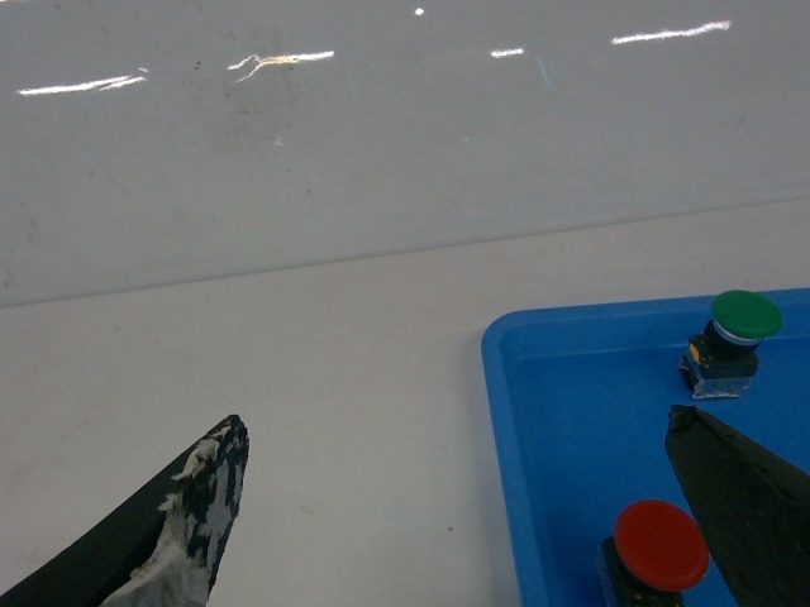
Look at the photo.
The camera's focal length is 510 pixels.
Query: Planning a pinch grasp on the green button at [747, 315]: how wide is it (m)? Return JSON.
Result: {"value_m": 0.039}
